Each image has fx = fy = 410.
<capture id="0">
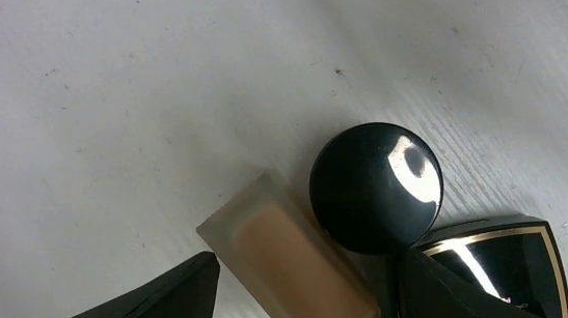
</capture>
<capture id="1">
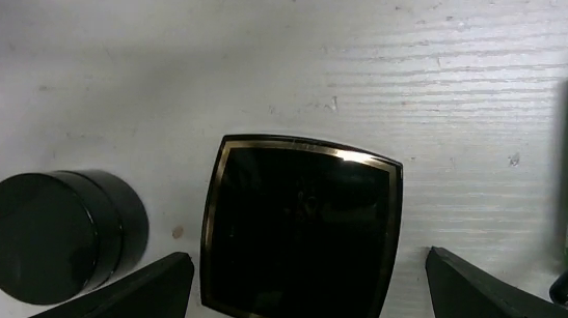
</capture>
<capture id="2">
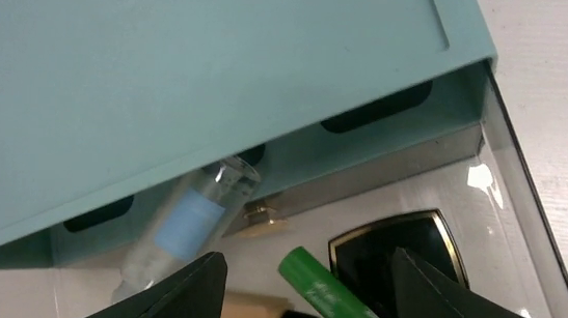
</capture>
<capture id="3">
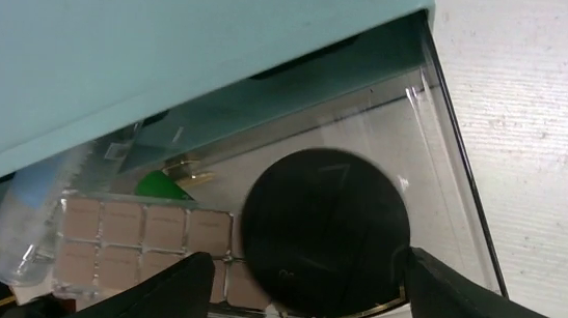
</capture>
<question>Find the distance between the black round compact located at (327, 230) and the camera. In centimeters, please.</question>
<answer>16 cm</answer>
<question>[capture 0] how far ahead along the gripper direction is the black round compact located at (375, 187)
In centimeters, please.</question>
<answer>1 cm</answer>
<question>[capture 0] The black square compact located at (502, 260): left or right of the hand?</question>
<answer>Right</answer>
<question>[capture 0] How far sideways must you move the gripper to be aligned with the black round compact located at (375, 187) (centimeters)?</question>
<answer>2 cm to the right</answer>
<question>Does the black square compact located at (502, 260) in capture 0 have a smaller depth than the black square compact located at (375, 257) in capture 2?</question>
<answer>Yes</answer>
